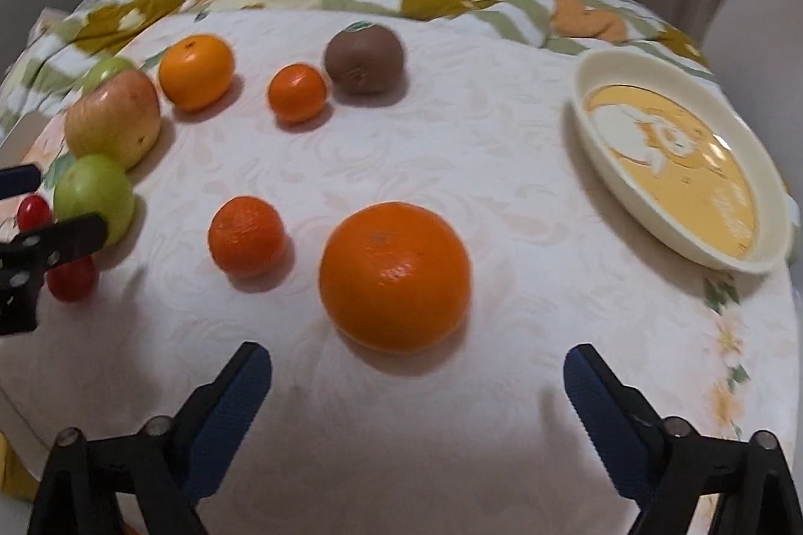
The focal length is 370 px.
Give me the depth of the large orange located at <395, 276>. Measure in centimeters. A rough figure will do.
The camera is 12 cm from the large orange located at <395, 276>.

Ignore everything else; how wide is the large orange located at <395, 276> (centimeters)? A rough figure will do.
About 5 cm.

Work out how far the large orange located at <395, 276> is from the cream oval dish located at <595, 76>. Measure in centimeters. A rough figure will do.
~22 cm

